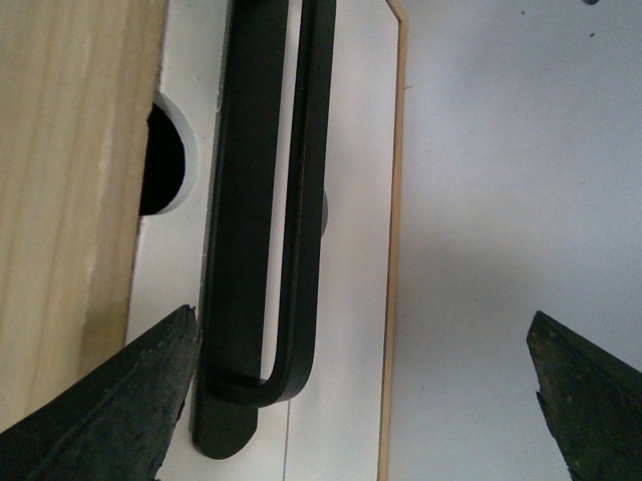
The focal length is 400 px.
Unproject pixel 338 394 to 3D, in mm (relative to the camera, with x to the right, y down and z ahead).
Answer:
(10, 82, 221)

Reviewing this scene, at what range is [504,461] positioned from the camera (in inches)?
9.31

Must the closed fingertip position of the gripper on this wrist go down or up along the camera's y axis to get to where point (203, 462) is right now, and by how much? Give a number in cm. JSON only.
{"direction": "down", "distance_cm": 5.5}

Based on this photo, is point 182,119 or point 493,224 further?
point 493,224

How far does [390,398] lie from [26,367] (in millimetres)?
220

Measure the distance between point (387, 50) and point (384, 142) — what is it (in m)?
0.069

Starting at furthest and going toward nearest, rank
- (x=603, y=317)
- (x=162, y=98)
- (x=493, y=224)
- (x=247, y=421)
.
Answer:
1. (x=493, y=224)
2. (x=603, y=317)
3. (x=247, y=421)
4. (x=162, y=98)

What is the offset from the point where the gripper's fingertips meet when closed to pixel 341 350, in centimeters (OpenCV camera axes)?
(0.3, 3.7, 12.3)

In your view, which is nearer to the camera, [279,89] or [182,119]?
[182,119]

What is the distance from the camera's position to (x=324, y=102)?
0.459 feet

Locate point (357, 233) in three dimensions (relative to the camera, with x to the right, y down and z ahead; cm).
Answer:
(2.2, -0.7, 24.4)

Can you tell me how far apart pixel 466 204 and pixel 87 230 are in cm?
23.0

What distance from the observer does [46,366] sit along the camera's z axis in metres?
0.116

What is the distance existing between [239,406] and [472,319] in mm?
170

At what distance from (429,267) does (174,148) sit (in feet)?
0.636

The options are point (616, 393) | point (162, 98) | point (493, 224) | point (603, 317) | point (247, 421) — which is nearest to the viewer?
point (616, 393)

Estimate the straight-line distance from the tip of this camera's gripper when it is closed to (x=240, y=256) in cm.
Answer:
6.0

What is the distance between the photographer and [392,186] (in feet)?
0.947

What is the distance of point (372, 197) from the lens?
0.262m

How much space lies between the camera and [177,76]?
0.131 metres

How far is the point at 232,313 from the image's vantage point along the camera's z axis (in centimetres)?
14.1

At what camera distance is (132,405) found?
7.5 cm

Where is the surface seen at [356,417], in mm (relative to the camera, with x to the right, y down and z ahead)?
(21, 102, 237)

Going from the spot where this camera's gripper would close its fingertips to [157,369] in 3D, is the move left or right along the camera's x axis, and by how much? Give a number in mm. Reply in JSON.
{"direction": "left", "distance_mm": 43}

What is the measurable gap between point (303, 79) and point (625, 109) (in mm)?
204

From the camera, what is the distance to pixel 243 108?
0.486 feet

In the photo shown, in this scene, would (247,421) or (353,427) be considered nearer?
(247,421)
